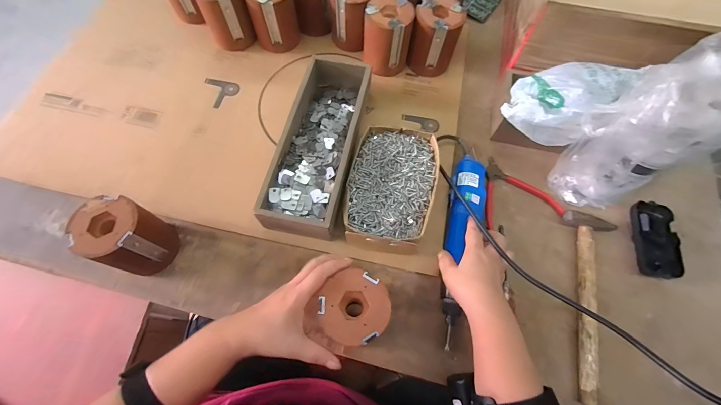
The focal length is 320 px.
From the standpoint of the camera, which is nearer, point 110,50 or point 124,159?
point 124,159

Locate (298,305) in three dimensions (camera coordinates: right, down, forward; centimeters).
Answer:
(-6.5, 10.7, 33.8)

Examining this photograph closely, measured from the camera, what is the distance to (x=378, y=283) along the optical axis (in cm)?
35.5

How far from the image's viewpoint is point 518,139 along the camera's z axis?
507 millimetres

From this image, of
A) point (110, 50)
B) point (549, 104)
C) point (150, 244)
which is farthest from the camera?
point (110, 50)

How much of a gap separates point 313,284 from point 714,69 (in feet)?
1.28

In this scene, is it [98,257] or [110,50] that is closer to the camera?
[98,257]

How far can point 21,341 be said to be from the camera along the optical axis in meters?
0.62

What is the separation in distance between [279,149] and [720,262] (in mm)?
640

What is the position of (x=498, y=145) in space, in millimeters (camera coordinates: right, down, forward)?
(236, -98, 552)

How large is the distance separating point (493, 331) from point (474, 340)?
2.2 centimetres

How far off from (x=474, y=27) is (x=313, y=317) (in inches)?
24.47

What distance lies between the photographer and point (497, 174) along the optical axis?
1.688 feet

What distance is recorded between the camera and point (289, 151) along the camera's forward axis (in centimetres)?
47.5

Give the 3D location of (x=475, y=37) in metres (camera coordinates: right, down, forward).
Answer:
(0.224, -0.322, 0.629)

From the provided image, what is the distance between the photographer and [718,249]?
18.26 inches

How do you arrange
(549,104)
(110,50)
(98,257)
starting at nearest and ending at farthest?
(98,257), (549,104), (110,50)

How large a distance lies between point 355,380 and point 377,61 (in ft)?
1.86

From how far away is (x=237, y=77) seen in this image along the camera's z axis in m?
0.58

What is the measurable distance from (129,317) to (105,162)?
1.061 ft

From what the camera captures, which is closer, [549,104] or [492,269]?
[492,269]

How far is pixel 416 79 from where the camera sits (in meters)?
0.58

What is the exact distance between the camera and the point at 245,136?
526 millimetres
